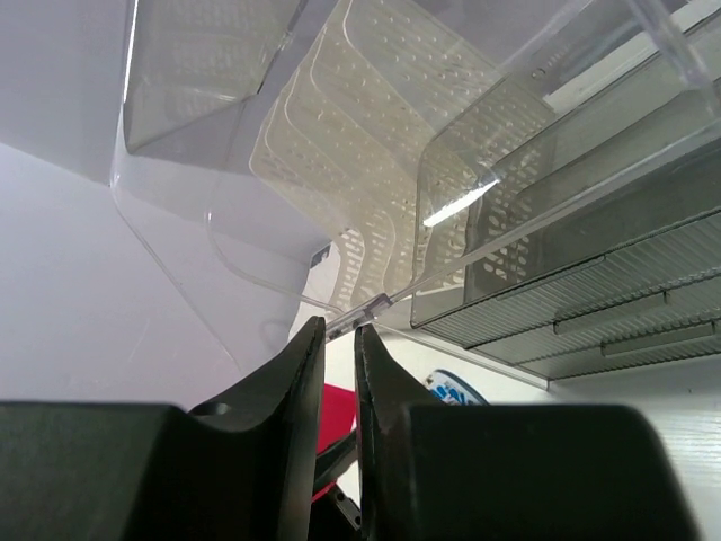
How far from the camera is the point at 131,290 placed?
3.219ft

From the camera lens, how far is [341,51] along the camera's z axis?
0.499 metres

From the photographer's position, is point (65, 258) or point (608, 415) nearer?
point (608, 415)

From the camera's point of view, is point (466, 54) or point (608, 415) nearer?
point (608, 415)

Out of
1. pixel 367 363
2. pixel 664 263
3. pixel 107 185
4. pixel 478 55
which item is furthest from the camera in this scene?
pixel 107 185

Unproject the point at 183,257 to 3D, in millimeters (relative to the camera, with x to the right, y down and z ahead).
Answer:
(-427, -47, 1057)

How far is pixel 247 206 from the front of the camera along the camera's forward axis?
0.977 metres

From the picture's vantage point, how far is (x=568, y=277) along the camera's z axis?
0.259 metres

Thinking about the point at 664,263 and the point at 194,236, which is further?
the point at 194,236

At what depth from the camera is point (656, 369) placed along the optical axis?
0.322 meters

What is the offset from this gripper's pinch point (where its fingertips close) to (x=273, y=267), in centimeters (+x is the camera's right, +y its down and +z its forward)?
(-22.4, -4.2, 100.9)

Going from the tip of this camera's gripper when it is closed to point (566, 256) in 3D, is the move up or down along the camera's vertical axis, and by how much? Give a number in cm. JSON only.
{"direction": "up", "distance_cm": 2.9}

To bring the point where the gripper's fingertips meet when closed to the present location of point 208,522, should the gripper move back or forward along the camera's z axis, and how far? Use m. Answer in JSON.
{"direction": "back", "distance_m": 0.105}

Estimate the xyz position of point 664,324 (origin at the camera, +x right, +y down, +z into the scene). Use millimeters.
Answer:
(195, 30, 280)

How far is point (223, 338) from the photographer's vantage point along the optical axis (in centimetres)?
105.1

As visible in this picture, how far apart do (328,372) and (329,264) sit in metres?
0.298

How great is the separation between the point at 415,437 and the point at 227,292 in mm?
1105

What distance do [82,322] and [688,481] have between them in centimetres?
102.1

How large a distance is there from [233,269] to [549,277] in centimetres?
94.2

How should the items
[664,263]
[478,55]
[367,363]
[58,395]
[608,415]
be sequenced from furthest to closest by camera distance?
[58,395] > [478,55] > [664,263] > [367,363] > [608,415]

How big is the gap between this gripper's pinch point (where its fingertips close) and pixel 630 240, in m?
0.163

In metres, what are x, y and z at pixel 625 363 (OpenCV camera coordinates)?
(0.205, 0.067, 0.338)

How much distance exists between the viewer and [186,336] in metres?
1.013

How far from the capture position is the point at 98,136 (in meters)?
0.910

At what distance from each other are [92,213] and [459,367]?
0.889m

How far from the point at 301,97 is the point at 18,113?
66.3cm

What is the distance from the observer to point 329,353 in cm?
84.5
